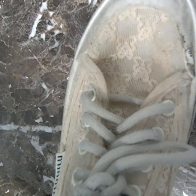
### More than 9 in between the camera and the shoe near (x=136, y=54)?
no

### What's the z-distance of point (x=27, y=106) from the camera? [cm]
20 cm

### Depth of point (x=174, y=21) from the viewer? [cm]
11 cm

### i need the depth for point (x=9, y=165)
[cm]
21 cm

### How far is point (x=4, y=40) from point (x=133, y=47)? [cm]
16 cm

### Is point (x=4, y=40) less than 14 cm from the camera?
no

